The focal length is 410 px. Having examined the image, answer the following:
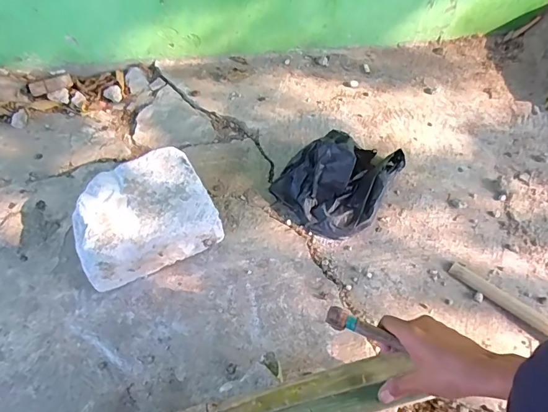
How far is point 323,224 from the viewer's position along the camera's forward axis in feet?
2.46

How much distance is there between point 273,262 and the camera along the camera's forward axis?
73.1cm

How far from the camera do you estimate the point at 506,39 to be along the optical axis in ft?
3.34

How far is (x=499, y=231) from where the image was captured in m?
0.78

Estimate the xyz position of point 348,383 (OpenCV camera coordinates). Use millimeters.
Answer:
(96, 229, 532)

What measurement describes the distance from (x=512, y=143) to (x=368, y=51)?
15.77 inches

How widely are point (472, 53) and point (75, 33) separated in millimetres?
950

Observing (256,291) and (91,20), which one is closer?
(256,291)

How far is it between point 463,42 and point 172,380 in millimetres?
1001

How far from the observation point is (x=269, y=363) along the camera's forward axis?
23.15 inches

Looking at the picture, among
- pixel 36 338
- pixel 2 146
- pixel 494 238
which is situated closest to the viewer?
pixel 36 338

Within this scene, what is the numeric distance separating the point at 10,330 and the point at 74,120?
0.50m

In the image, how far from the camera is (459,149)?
0.88 metres

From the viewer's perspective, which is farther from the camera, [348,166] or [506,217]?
[506,217]

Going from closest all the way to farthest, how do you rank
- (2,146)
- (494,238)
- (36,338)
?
(36,338), (494,238), (2,146)

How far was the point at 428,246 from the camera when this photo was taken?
2.500ft

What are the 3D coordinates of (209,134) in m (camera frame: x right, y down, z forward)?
(-0.142, -0.157, 0.912)

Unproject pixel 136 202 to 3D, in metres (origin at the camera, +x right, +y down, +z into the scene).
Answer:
(-0.232, -0.006, 0.694)

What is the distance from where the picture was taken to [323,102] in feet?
3.11

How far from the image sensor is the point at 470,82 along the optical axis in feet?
3.17

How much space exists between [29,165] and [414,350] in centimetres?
83.8

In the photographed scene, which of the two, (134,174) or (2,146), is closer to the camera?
(134,174)

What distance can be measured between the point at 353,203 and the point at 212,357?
362 millimetres
